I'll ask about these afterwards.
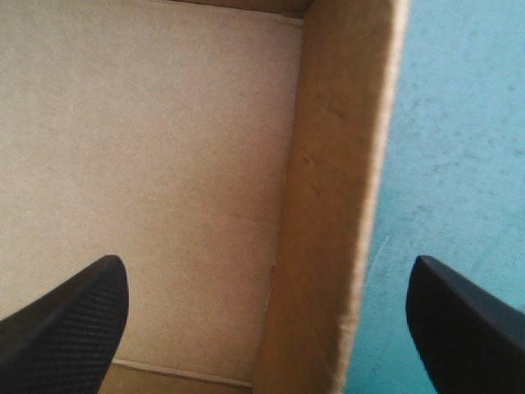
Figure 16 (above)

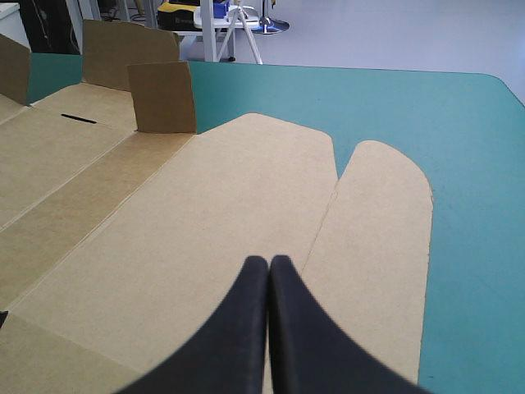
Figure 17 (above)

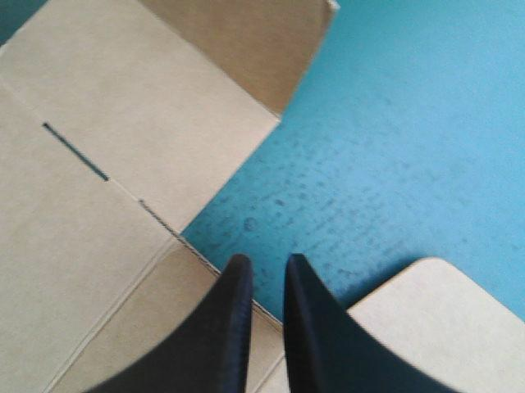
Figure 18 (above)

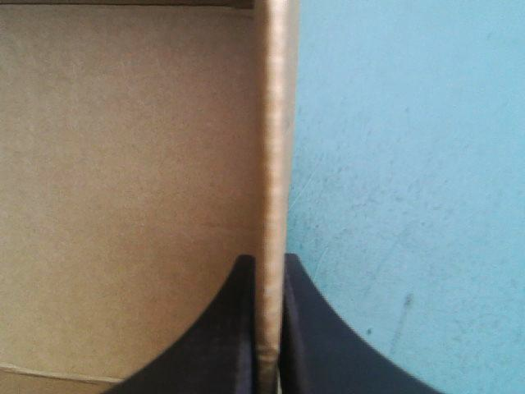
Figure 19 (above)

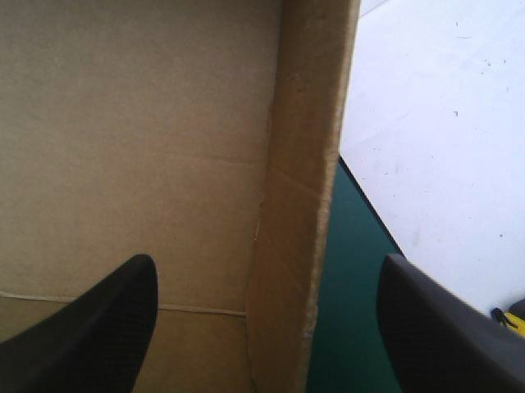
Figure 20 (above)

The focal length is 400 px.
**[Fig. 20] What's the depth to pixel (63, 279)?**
203 millimeters

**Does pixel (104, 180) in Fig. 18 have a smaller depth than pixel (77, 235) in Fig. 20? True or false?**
false

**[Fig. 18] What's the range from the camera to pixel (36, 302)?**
256 millimeters

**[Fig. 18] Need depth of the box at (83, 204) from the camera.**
265 millimeters

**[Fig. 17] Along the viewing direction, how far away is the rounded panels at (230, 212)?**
405 millimeters

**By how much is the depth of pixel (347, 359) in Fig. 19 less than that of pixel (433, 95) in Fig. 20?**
158 millimeters

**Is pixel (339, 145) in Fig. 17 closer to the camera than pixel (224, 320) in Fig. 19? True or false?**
false

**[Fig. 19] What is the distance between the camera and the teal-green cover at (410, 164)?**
324 millimeters

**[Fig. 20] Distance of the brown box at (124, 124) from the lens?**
199 millimeters

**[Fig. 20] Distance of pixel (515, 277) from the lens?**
239 millimeters

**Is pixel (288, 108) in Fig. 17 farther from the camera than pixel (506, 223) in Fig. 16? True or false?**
true

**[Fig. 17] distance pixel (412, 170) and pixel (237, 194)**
211 millimeters

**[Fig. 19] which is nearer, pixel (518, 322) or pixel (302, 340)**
pixel (302, 340)

